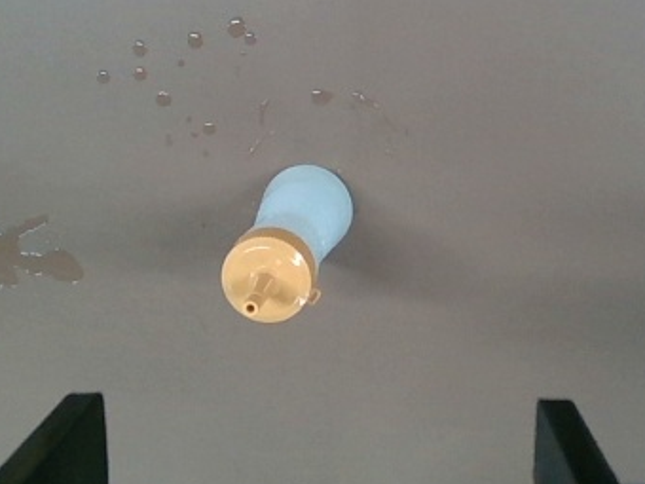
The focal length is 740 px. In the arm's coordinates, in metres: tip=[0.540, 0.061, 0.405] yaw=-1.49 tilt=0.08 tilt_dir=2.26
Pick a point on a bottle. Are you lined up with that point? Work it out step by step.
Bottle: pixel (270, 268)
Going straight down, the gripper lands at: (391, 138)
Gap right in the picture: about -0.063 m
Gap up in the picture: about -0.050 m
Picture right, in the arm's axes = (cos(yaw), sin(yaw)) = (cos(-1.49), sin(-1.49)) = (0.081, -0.997)
Picture up, in the arm's axes = (-sin(yaw), cos(yaw)) = (0.997, 0.081)
Move = gap right * picture right + gap up * picture up = -0.063 * (0.081, -0.997) + (-0.050) * (0.997, 0.081) = (-0.055, 0.059) m
Target = tip + move = (0.540, 0.061) + (-0.055, 0.059) = (0.485, 0.120) m
Length of the move = sqrt((-0.055)^2 + 0.059^2) = 0.081 m
Lined up (within 0.02 m)? 0.081 >= 0.02, so no
